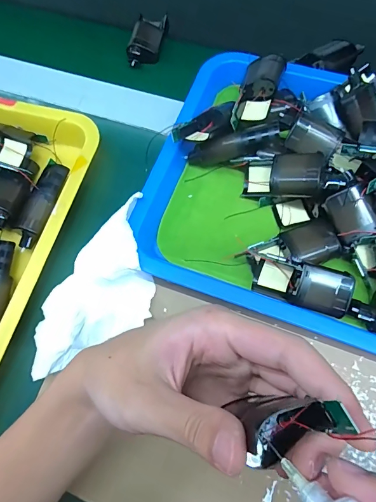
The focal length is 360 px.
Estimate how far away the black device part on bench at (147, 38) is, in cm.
45.2
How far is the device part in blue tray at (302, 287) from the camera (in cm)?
29.8
